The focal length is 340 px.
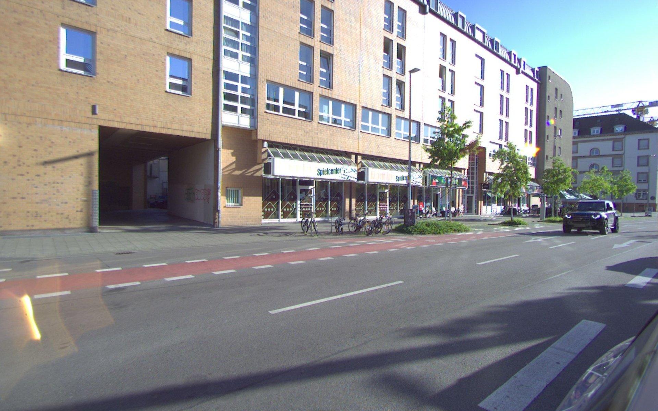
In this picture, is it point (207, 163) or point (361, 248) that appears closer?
point (361, 248)

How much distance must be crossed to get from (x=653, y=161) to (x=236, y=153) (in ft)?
270

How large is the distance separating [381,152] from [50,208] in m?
19.7

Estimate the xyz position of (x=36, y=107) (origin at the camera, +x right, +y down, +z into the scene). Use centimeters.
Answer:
(-1084, -343, 1281)

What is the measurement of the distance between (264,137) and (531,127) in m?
40.1

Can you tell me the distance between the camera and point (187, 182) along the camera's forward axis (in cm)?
2044

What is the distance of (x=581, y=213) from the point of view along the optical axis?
1930 centimetres

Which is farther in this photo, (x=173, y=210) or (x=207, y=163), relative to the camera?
(x=173, y=210)

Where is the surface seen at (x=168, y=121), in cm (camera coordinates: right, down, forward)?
(-729, -361, 1583)

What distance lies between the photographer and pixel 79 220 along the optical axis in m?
13.7

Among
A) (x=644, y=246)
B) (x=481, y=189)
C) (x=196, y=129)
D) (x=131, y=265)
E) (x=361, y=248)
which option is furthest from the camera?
(x=481, y=189)

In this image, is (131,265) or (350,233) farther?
(350,233)

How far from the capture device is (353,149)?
930 inches

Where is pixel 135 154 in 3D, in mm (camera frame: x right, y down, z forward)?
(-14137, -3406, 25428)

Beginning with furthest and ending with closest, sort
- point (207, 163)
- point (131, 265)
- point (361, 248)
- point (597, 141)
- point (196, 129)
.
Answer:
point (597, 141), point (207, 163), point (196, 129), point (361, 248), point (131, 265)

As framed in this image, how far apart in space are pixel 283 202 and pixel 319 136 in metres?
4.64

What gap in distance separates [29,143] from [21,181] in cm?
137

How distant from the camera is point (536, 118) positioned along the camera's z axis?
45.8 m

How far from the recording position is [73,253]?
9.85m

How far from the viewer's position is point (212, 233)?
1500 cm

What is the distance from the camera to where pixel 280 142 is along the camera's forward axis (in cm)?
2081

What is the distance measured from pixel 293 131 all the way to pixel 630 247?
16.2 metres

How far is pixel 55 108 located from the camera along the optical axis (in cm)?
1316
